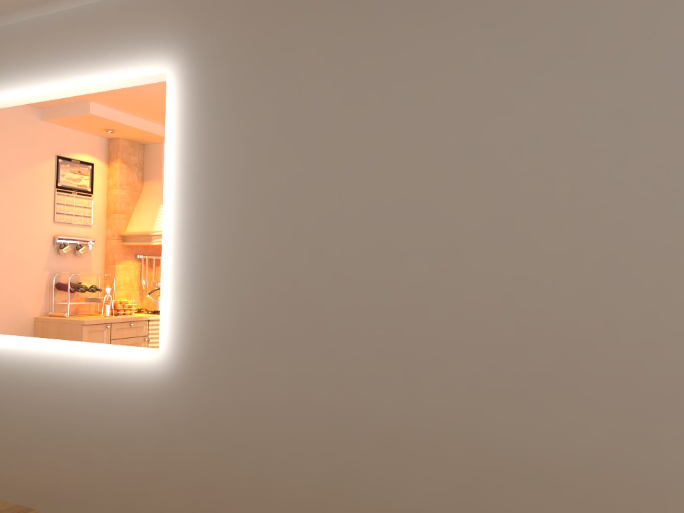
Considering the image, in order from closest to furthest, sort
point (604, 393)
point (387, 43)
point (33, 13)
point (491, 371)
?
point (604, 393), point (491, 371), point (387, 43), point (33, 13)

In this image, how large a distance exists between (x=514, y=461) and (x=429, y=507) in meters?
0.38

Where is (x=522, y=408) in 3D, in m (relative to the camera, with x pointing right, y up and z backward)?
(0.64, -0.54, -2.10)

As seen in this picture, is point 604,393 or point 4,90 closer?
point 604,393

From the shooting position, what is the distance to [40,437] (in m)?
3.17

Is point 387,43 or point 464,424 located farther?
point 387,43

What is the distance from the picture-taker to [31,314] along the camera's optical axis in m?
5.13

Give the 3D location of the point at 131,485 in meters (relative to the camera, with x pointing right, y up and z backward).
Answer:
(-1.03, -1.11, -2.88)

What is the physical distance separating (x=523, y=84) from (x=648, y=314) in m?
0.91

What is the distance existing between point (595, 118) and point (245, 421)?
6.10 ft

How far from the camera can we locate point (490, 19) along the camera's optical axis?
2.20m

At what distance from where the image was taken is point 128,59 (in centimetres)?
300

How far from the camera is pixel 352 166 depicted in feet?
7.97

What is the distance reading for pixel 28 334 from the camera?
5.10 meters

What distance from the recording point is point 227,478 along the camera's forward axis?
8.65ft

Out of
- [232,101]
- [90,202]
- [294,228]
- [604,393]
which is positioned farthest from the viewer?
[90,202]

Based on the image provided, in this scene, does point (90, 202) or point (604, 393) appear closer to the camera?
point (604, 393)

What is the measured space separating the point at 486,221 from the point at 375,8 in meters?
0.99

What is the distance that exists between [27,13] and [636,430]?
11.7 ft

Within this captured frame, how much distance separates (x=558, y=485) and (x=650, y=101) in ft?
4.38

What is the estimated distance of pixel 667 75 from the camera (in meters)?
1.94

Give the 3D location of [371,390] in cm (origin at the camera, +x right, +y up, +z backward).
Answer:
(12, -53, -236)

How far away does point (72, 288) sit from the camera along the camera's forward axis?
5227 mm
